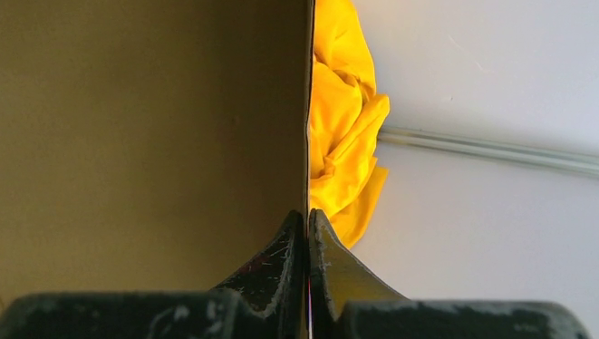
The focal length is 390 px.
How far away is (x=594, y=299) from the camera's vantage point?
0.574m

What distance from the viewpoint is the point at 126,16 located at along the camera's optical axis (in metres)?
0.183

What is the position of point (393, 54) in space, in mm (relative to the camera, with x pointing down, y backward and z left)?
(-201, -674, -165)

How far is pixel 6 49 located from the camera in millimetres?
190

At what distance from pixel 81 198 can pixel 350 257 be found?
177 millimetres

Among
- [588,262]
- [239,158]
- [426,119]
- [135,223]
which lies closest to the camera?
[239,158]

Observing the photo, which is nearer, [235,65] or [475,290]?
[235,65]

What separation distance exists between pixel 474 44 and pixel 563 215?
0.339 meters

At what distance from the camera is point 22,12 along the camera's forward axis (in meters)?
0.183

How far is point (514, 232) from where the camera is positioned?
0.663 meters

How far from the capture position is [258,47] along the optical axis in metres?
0.168

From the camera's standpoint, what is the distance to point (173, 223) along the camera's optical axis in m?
0.213

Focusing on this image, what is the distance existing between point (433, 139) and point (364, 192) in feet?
0.626

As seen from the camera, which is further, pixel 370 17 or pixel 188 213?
pixel 370 17

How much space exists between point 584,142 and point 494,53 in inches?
10.23

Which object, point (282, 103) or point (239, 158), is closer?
point (282, 103)

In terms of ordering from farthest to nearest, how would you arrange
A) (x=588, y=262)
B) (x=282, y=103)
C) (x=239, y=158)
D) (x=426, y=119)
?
(x=426, y=119), (x=588, y=262), (x=239, y=158), (x=282, y=103)

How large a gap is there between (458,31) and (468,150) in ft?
0.871

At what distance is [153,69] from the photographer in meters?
0.192

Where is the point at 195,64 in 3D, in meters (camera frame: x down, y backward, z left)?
(-0.049, -0.185, 0.049)

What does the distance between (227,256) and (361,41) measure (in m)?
0.492

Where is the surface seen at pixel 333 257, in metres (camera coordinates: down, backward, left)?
(0.021, -0.094, -0.008)

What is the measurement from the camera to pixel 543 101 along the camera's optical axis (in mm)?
640
